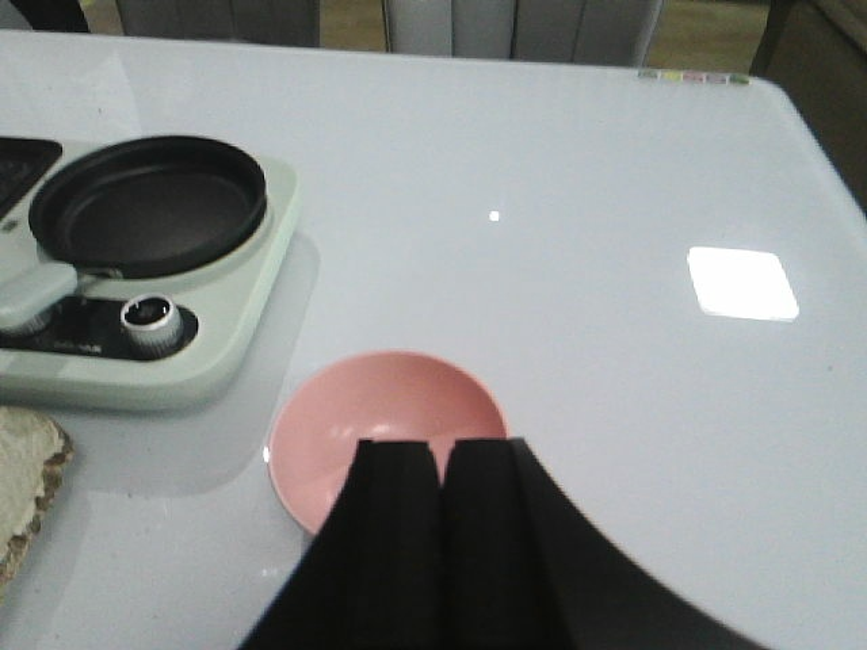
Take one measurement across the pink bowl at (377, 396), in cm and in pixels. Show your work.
Actual size: about 13.2 cm
Opposite edges: (269, 472), (478, 382)
Apparent size = sqrt((478 - 269)^2 + (472 - 382)^2) = 228 px
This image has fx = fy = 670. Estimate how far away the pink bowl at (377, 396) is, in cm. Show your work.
Distance = focal length * actual size / apparent size = 670 * 13.2 / 228 = 38.8 cm
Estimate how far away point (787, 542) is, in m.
0.401
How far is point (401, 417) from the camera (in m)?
0.430
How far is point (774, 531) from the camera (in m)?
0.406
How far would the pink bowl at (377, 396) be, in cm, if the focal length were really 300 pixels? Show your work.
Distance = focal length * actual size / apparent size = 300 * 13.2 / 228 = 17.4 cm
